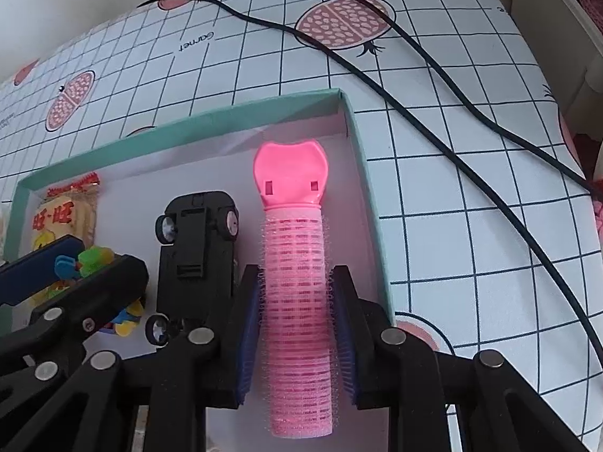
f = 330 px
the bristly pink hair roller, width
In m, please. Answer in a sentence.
I'd put it at 0.022 m.
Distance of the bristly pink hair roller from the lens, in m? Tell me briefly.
About 0.117 m.
